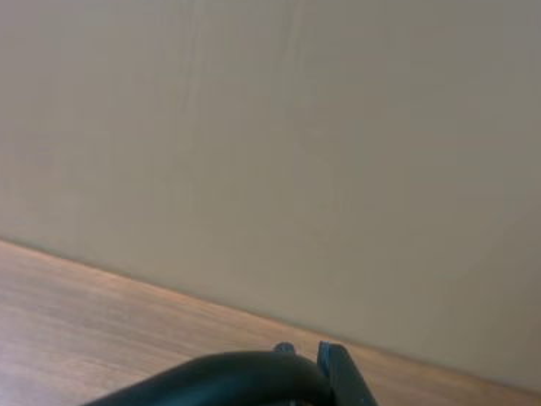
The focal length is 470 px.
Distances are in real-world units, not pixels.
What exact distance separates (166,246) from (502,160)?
424 mm

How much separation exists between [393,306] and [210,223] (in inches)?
10.03

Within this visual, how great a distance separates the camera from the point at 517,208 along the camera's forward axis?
485mm

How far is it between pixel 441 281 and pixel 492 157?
0.169 metres

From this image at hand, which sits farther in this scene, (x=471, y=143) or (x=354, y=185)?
(x=354, y=185)

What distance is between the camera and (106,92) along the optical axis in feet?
1.786

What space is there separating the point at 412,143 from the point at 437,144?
0.083 ft

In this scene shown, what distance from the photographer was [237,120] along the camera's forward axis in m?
0.520

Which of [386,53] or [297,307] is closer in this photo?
[386,53]

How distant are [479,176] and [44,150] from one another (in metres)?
0.517

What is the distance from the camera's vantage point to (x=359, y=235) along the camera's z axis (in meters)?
0.553

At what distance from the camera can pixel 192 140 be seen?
547 mm

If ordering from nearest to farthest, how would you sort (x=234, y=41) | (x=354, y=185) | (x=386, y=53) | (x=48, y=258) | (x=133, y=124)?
(x=386, y=53), (x=234, y=41), (x=354, y=185), (x=133, y=124), (x=48, y=258)

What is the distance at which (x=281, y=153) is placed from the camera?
52.6cm

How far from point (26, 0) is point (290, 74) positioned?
291 millimetres

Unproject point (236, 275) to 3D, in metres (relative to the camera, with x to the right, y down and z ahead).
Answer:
(-0.043, 0.096, 0.632)

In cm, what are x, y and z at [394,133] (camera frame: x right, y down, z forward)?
(13.0, -7.3, 48.0)

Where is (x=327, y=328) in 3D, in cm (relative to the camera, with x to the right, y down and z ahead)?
(7.9, 17.0, 63.9)

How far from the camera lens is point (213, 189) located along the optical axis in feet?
1.881

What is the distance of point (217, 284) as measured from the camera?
64.8 centimetres

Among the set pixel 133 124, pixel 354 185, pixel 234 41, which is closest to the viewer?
pixel 234 41

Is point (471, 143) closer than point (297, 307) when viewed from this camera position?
Yes

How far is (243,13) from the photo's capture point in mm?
461
